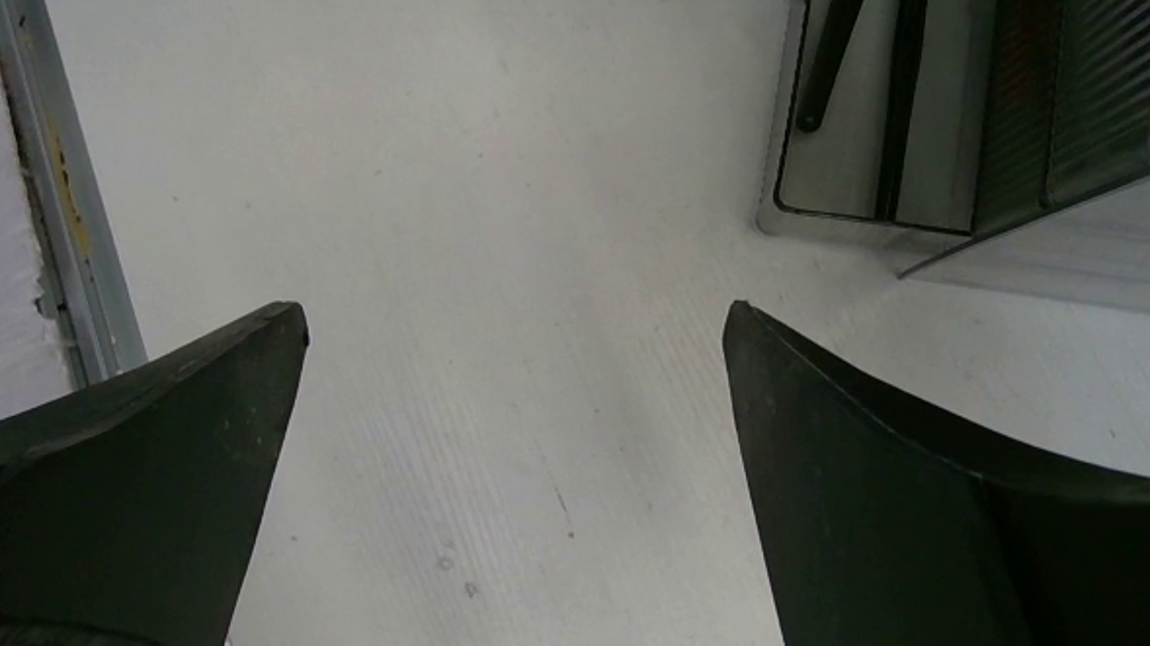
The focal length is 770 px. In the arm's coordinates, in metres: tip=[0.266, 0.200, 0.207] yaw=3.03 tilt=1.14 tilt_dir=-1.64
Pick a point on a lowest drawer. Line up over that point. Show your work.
Lowest drawer: at (838, 178)
Going straight down, the gripper lands at: (570, 385)
Offset right in the picture: about 0.119 m
Offset up in the picture: about 0.091 m
Picture right, in the arm's axes = (cos(yaw), sin(yaw)) = (cos(3.03), sin(3.03)) = (-0.994, 0.111)
Picture up, in the arm's axes = (-sin(yaw), cos(yaw)) = (-0.111, -0.994)
Move = offset right * picture right + offset up * picture up = 0.119 * (-0.994, 0.111) + 0.091 * (-0.111, -0.994) = (-0.128, -0.077) m
New position = tip + move = (0.266, 0.200) + (-0.128, -0.077) = (0.138, 0.123) m
Length of the move = sqrt((-0.128)^2 + (-0.077)^2) = 0.149 m
Lined up before the move (within 0.02 m)? 0.149 >= 0.02, so no
